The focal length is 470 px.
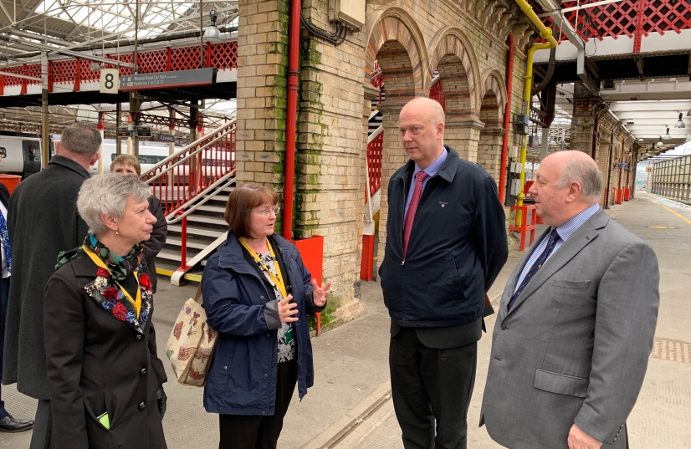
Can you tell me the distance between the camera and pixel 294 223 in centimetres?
501

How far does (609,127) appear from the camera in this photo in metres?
24.9

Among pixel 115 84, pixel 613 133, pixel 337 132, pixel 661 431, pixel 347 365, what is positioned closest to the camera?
pixel 661 431

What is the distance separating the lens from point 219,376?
83.5 inches

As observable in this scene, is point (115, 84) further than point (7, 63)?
No

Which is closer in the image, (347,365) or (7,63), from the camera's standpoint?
(347,365)

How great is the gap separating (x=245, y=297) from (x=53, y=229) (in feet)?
3.64

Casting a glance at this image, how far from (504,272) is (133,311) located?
314 inches

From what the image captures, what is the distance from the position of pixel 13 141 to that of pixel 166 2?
363 inches

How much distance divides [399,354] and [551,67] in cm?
1210

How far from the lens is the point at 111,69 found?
9.64 meters

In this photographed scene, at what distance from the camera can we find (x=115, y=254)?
1812 mm

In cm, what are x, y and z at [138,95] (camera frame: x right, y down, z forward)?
(-548, -341, 1240)

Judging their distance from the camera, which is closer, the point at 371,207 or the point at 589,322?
the point at 589,322

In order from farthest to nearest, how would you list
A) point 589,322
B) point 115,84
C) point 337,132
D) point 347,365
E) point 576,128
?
point 576,128 → point 115,84 → point 337,132 → point 347,365 → point 589,322

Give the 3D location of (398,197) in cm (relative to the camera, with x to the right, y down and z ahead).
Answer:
(30, -15, 262)

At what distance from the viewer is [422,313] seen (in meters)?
2.38

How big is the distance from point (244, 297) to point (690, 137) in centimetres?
3357

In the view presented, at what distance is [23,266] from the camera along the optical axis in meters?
2.43

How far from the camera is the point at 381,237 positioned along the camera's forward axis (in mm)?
8602

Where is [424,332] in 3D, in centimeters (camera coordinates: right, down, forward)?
(40, 55, 239)

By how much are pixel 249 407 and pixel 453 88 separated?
7613 millimetres

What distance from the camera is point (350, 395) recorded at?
150 inches
